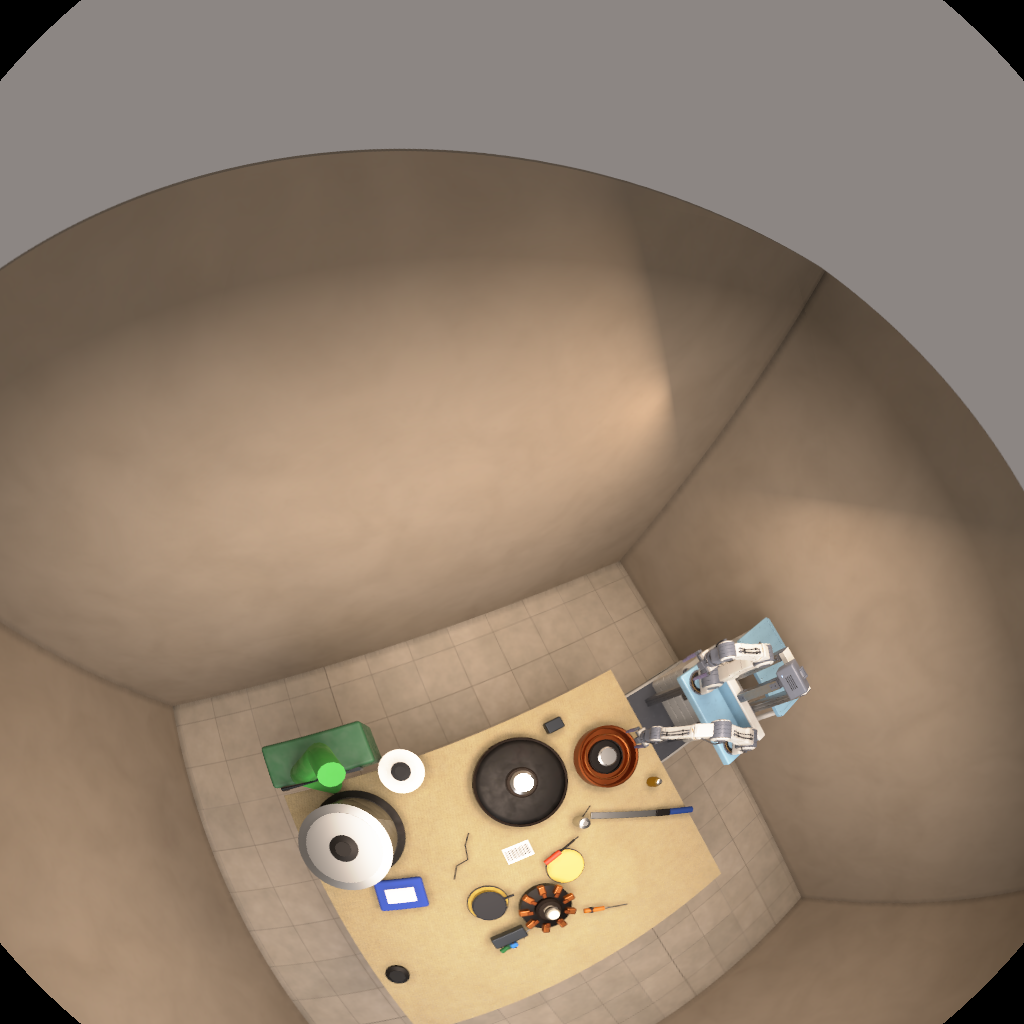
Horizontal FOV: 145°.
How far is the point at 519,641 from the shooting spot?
9.051ft

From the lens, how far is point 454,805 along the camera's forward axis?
1464 mm

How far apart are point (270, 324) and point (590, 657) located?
9.122 ft

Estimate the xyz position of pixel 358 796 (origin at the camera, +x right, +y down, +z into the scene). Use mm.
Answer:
(-674, 1249, 1376)

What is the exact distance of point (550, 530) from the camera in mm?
2111

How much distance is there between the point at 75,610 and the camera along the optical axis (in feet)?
2.775

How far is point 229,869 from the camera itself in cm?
136.2

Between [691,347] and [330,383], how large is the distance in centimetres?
123.7

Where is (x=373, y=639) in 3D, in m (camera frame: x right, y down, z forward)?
(-0.855, 0.787, 2.309)

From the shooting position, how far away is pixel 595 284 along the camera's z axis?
3.052 ft

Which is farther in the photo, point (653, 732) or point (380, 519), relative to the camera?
point (653, 732)

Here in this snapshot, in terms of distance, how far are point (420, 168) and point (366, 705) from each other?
8.786 ft

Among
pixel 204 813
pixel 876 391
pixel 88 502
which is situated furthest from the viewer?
pixel 204 813

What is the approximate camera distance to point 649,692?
2468mm

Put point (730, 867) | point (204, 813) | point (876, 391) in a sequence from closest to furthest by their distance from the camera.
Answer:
point (876, 391) → point (204, 813) → point (730, 867)

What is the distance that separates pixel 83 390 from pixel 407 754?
5.240 ft

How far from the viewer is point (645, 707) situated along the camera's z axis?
7.876ft

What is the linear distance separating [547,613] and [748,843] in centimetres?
259.3

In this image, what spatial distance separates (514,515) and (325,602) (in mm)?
953

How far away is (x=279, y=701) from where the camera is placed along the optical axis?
7.038 ft

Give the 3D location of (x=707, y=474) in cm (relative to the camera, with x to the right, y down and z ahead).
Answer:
(119.5, -22.9, 226.4)

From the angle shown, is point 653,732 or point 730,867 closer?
point 653,732

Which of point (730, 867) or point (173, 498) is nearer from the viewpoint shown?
point (173, 498)
